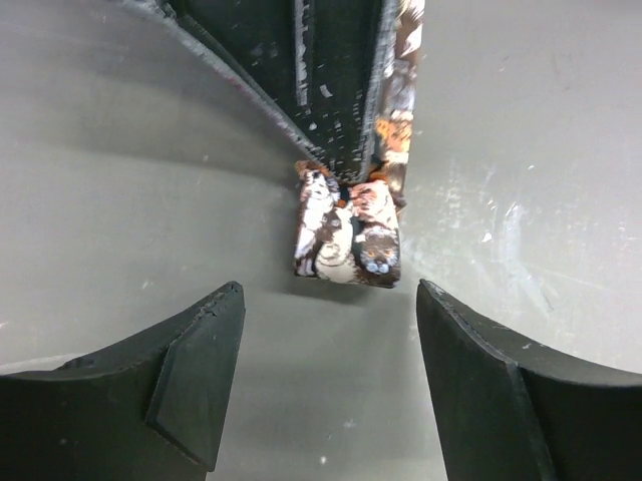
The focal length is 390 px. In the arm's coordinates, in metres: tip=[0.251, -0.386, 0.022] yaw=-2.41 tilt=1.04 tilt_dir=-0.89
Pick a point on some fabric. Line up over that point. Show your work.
Fabric: at (348, 243)
Where the gripper would land: (327, 292)
Gap right in the image: about 0.006 m
Gap up in the image: about 0.015 m
Image right, in the arm's axes = (cos(yaw), sin(yaw)) = (cos(-2.41), sin(-2.41)) = (-0.744, -0.668)
Image up, in the arm's axes = (-sin(yaw), cos(yaw)) = (0.668, -0.744)
Move = gap right * image right + gap up * image up = 0.006 * (-0.744, -0.668) + 0.015 * (0.668, -0.744) = (0.006, -0.015) m
Goal = tip + move = (0.251, -0.386) + (0.006, -0.015) = (0.257, -0.401) m
Length of the move = sqrt(0.006^2 + (-0.015)^2) = 0.016 m
Lined up before moving (within 0.02 m)? 0.016 < 0.02, so yes
